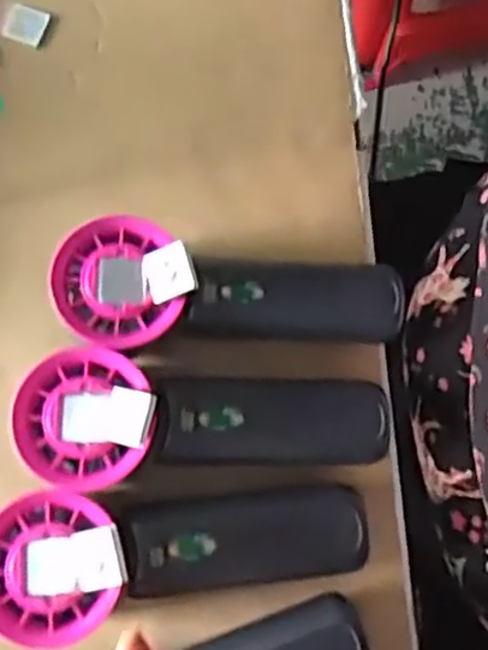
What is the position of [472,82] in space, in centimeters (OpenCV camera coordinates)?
(36.2, -38.4, 122.8)

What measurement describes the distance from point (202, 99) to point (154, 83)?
0.091 ft

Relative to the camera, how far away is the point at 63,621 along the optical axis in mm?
314

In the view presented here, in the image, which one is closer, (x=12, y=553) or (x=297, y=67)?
(x=12, y=553)

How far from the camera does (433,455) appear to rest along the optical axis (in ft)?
1.26

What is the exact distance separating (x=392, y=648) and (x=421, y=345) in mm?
138

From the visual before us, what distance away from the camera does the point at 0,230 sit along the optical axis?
39.0 cm

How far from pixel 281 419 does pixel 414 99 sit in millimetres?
1002

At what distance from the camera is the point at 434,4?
1349 millimetres

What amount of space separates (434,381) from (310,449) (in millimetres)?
75

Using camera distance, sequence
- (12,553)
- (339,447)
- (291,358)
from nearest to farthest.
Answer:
(12,553)
(339,447)
(291,358)

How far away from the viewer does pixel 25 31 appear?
412 mm

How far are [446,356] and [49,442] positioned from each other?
7.30 inches

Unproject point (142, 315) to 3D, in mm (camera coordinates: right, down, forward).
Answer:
(-43, -5, 337)

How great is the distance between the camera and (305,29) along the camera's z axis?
0.43 metres

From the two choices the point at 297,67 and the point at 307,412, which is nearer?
the point at 307,412

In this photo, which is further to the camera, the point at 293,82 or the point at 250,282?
the point at 293,82

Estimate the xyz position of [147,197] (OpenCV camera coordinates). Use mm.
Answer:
(-49, -64, 396)

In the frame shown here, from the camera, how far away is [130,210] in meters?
0.39

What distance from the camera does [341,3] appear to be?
427 millimetres

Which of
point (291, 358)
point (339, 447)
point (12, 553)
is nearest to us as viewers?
point (12, 553)

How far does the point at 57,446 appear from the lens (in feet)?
1.06

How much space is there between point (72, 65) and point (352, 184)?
16.2 centimetres
